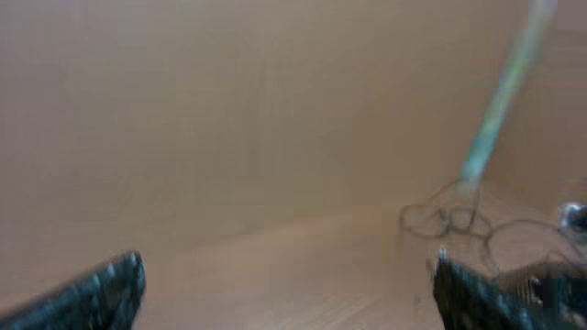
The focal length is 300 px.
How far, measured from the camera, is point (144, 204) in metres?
0.537

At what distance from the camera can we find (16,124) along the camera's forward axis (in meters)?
0.405

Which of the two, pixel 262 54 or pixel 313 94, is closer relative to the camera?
pixel 262 54

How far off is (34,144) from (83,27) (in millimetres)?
182

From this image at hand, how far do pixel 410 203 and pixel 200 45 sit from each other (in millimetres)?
664

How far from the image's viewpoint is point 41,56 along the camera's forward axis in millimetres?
386

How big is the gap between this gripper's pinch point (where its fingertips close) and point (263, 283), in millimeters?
513

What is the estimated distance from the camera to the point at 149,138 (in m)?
0.489

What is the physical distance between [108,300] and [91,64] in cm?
44.6

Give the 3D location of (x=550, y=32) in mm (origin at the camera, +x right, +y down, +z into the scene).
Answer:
(635, -329, 731)

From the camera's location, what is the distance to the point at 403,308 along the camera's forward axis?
1.769 feet

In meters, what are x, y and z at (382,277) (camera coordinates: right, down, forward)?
(0.179, 0.226, 0.599)

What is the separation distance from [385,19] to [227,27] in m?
0.314

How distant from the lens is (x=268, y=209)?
0.669 metres

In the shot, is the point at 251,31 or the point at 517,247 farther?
the point at 517,247

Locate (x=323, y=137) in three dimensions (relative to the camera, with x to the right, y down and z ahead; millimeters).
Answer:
(62, -61, 645)

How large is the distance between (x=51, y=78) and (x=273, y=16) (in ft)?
1.094

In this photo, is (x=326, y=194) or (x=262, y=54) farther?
(x=326, y=194)

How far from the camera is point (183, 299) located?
528mm

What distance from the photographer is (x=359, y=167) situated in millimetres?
735

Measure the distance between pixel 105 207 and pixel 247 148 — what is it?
264mm

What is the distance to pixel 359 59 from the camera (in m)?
0.595

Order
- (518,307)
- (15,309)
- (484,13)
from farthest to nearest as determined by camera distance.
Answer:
1. (484,13)
2. (15,309)
3. (518,307)

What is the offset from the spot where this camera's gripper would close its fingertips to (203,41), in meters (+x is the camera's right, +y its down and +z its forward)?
(-0.141, -0.226, 0.366)

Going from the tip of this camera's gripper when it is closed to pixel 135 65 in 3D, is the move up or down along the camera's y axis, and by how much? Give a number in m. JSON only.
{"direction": "up", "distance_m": 0.181}

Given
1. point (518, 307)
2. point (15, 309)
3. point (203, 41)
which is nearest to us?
point (518, 307)

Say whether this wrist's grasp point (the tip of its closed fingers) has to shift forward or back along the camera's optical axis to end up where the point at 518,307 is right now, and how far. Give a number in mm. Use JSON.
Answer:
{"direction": "back", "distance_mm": 32}
